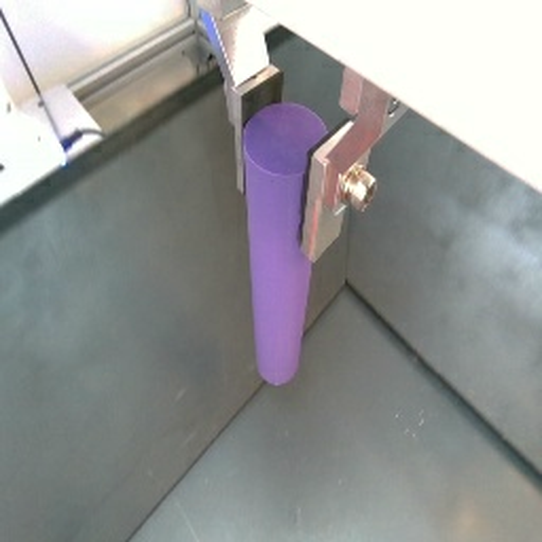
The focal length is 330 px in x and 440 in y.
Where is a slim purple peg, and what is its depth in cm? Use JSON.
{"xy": [280, 140], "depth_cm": 13.7}
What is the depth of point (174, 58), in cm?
76.0
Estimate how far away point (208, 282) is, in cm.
30.8
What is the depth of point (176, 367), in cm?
29.7
